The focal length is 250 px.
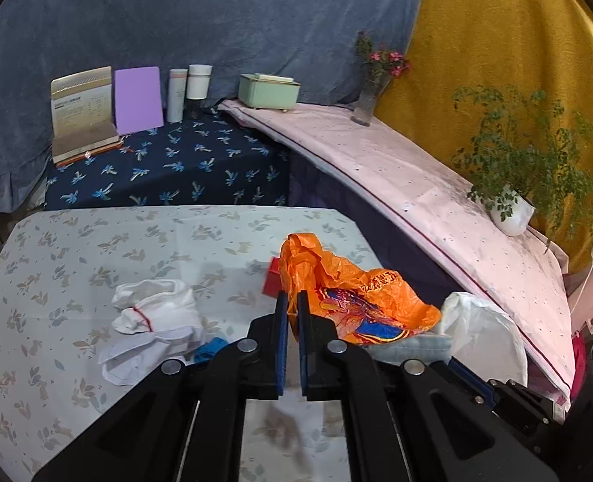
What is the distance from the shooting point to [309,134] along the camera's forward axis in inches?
25.96

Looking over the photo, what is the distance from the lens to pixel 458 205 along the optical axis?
619mm

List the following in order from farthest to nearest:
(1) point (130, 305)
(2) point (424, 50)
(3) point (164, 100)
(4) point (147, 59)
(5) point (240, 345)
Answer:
(2) point (424, 50), (3) point (164, 100), (4) point (147, 59), (1) point (130, 305), (5) point (240, 345)

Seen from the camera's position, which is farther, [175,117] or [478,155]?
[175,117]

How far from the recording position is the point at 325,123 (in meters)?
0.825

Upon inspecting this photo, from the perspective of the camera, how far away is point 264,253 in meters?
0.346

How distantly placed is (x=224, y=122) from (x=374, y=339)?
0.872 meters

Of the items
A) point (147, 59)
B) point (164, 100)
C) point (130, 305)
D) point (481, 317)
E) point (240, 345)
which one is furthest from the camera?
point (164, 100)

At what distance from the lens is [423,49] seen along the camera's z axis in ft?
2.339

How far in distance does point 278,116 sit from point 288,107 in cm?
9.5

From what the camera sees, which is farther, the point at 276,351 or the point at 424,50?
the point at 424,50

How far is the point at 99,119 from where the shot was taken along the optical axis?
504mm

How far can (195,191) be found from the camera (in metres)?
0.578

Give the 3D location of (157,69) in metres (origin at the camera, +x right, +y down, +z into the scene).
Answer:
(-0.460, -0.563, 0.578)

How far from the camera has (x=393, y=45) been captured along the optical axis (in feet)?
2.588

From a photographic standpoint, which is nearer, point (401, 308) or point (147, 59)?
point (401, 308)

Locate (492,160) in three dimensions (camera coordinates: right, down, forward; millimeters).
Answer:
(558, -221, 513)

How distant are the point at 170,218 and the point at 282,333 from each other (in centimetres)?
32.7

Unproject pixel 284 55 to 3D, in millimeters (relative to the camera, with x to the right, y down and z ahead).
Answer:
(-46, -724, 774)

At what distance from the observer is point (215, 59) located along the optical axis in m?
0.661

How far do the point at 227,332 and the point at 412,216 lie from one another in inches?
15.87

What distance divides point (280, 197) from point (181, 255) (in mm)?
592

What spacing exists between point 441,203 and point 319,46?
79.6 cm
